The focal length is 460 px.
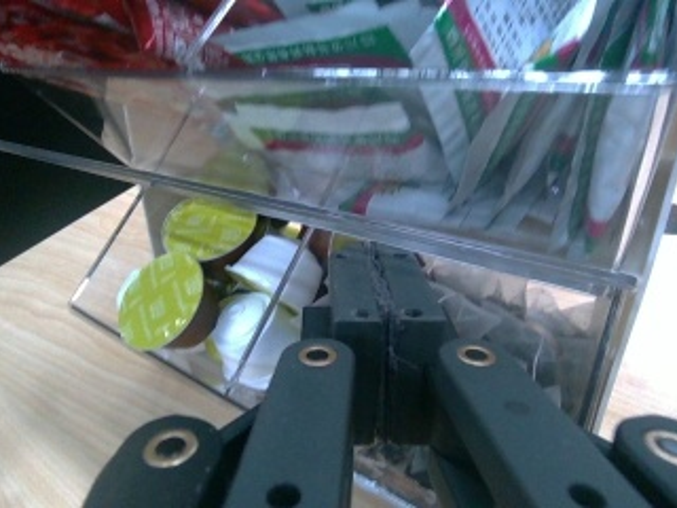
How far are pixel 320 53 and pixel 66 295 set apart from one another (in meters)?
0.366

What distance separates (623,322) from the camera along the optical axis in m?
0.152

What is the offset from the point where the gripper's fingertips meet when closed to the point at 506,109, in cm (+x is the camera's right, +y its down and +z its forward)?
(3.5, -4.2, 0.1)

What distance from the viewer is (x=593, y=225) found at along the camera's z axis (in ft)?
0.450

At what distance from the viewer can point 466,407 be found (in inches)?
2.41

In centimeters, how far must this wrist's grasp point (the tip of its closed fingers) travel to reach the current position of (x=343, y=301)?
2.7

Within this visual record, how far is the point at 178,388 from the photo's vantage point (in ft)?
0.980

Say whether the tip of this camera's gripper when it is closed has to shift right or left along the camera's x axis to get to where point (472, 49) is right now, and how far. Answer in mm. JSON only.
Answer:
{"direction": "right", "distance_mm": 29}

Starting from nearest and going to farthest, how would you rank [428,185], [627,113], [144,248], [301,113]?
[627,113] < [301,113] < [428,185] < [144,248]

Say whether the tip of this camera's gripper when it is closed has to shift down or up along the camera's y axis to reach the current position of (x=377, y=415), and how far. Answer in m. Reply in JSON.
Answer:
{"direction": "down", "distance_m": 0.023}

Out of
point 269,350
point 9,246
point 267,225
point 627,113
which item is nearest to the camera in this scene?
point 627,113

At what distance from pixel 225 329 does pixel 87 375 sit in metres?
0.154

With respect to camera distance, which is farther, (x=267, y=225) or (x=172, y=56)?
(x=267, y=225)

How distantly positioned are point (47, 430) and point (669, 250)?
1.449 feet

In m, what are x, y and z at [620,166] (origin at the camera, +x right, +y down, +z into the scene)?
(0.073, -0.023, 0.120)

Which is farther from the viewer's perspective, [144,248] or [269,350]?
[144,248]

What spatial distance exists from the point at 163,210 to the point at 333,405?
0.262 m

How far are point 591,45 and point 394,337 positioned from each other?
8.6cm

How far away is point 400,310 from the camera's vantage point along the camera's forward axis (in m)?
0.083

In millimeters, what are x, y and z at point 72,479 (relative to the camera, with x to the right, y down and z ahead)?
(-151, 129, 257)

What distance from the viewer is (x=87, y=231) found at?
0.490 m

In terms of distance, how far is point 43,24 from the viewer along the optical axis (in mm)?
172

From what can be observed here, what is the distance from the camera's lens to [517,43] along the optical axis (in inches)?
5.24

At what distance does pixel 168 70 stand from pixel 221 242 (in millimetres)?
111

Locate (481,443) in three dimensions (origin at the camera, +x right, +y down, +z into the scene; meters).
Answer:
(0.018, 0.023, 0.057)

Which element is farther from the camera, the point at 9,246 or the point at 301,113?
the point at 9,246

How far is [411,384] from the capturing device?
0.263 feet
